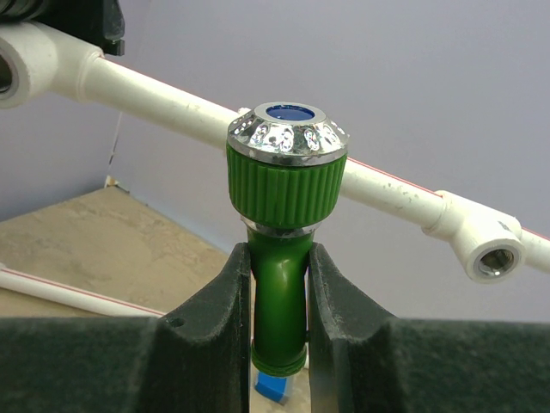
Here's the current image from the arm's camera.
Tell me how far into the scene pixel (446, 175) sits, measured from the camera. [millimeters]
602 mm
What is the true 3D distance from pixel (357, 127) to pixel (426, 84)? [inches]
4.9 in
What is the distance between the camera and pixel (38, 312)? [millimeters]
498 mm
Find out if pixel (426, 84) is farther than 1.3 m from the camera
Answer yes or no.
no
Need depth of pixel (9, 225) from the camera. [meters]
0.614 m
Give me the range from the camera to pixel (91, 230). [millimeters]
678 mm
